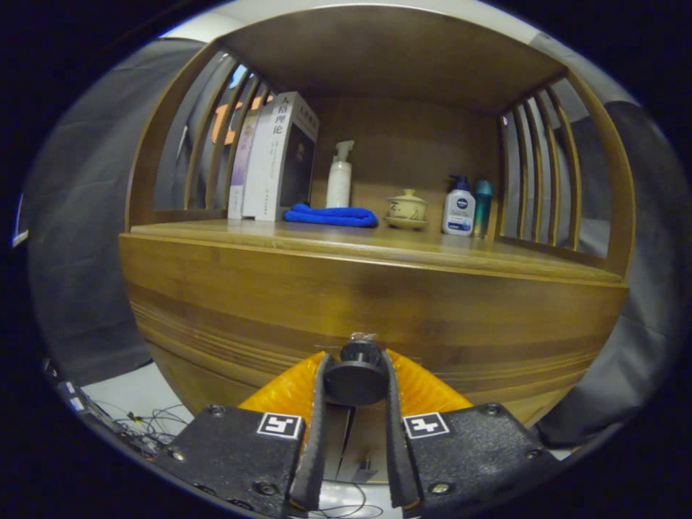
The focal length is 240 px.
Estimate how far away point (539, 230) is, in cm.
29.9
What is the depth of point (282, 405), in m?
0.08
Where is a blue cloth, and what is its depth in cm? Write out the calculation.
Position in the image: (351, 217)
Edge pixels: (287, 212), (377, 219)
Span in the image = √((377 − 287)² + (219 − 212)²) = 90 px
True span ≈ 13.9 cm
Distance = focal length × true span ÷ span in the image = 240 × 13.9 ÷ 90 = 37.1 cm
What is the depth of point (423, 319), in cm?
14.1
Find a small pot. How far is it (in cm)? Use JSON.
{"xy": [406, 206], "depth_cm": 39.5}
